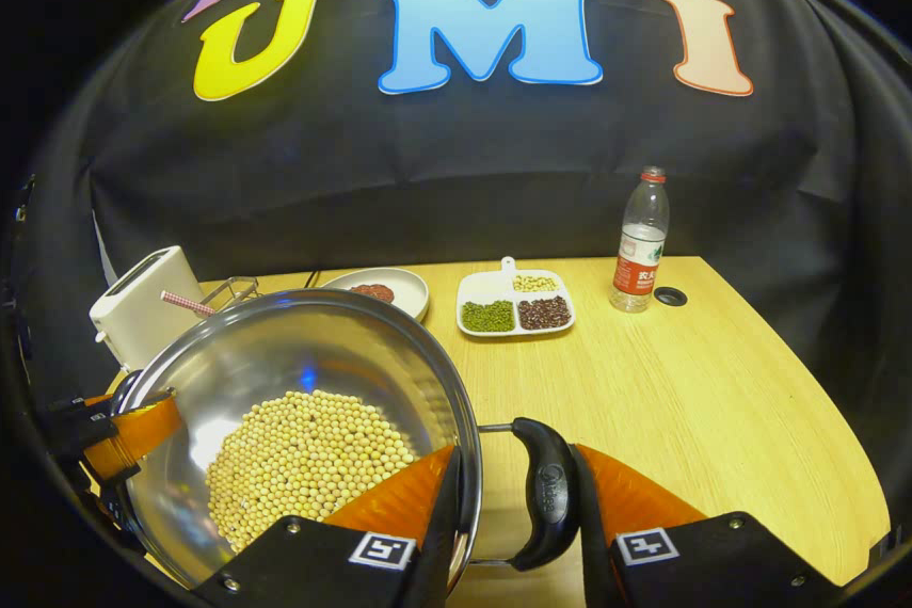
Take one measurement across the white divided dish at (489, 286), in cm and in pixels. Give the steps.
Real size ≈ 15.9 cm
Edge pixels: (456, 299), (567, 292)
Size in the image = √((567 − 456)² + (299 − 292)²) = 111 px
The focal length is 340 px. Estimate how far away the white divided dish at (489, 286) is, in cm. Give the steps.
Depth = focal length × real size ÷ size in the image = 340 × 15.9 ÷ 111 = 48.7 cm
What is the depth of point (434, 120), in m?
0.44
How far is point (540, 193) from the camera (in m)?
0.53
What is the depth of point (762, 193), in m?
0.50
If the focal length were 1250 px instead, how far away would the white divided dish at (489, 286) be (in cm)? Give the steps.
Depth = focal length × real size ÷ size in the image = 1250 × 15.9 ÷ 111 = 179.1 cm
